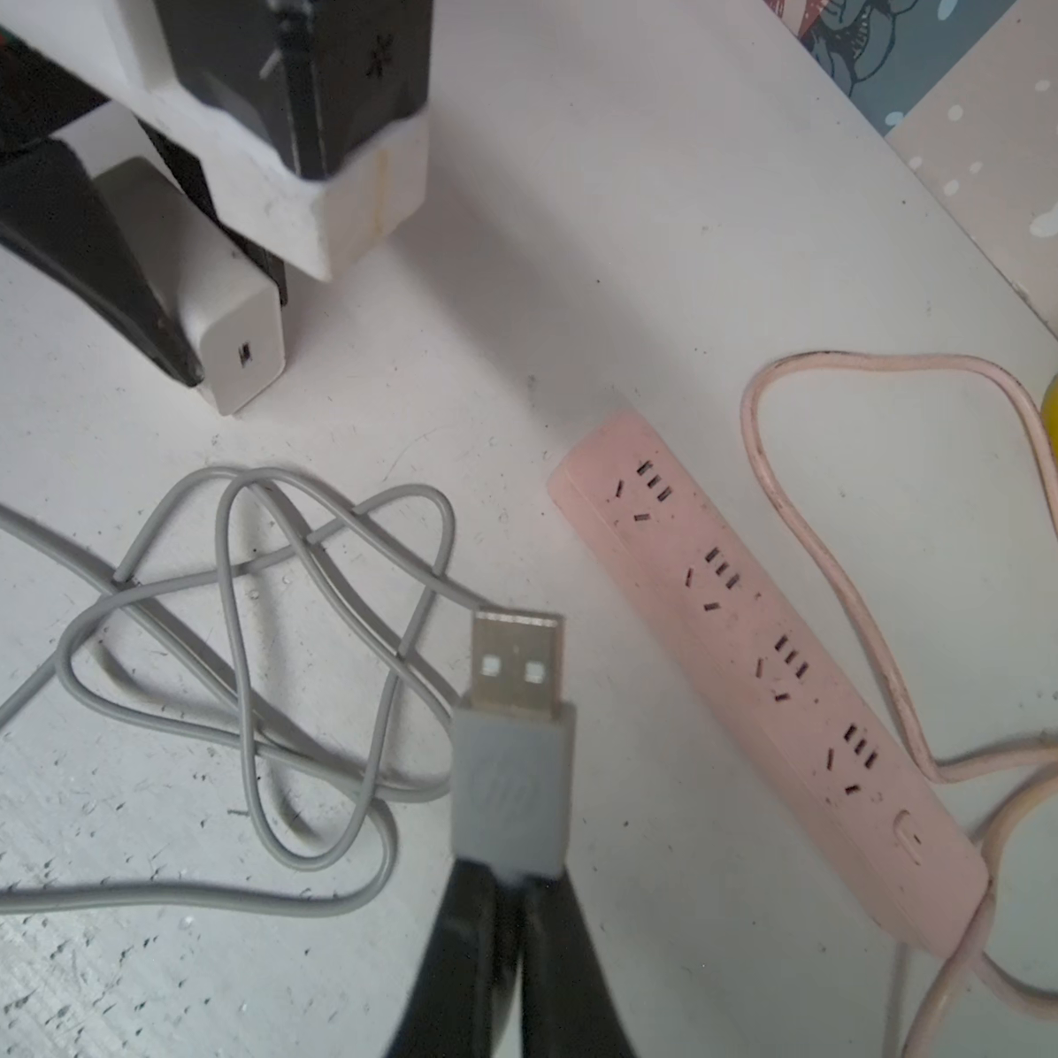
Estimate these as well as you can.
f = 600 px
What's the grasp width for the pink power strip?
4.9 cm
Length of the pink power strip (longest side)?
22.7 cm
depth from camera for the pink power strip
22.8 cm
